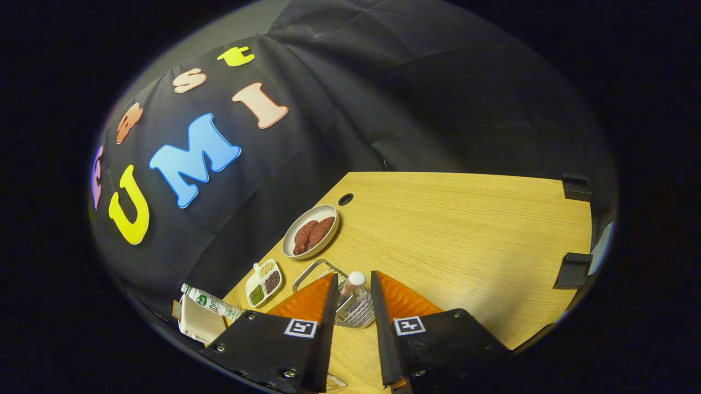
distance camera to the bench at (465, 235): 224 millimeters.
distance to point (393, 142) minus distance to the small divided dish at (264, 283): 378 millimeters.
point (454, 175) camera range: 332 millimeters.
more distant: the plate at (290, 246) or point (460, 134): Point (460, 134).
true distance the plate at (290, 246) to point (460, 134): 715 millimeters.
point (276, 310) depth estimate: 80 millimeters.
